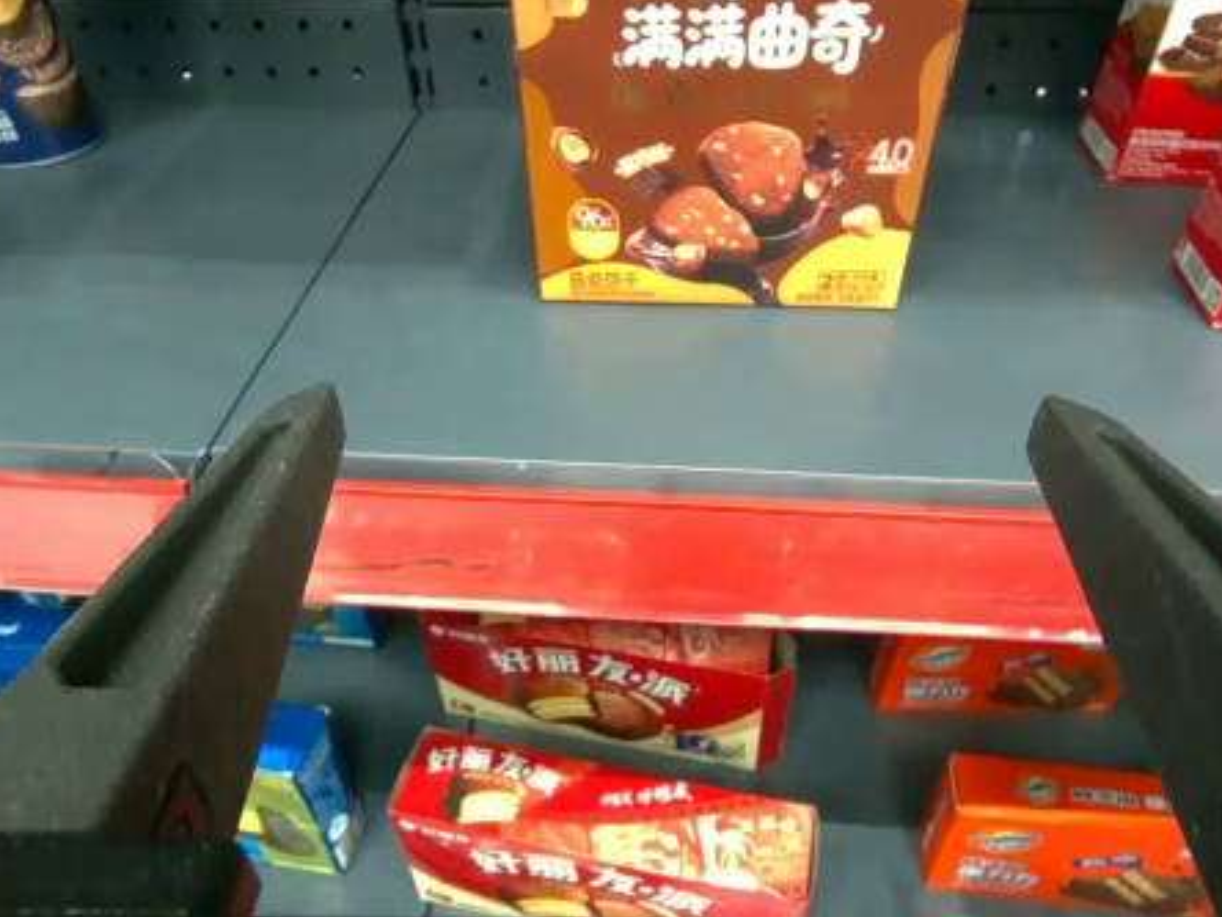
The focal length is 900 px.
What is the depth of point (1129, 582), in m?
0.102
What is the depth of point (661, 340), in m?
0.331
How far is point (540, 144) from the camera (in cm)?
30.6
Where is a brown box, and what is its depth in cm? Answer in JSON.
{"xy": [716, 117], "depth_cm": 29.6}
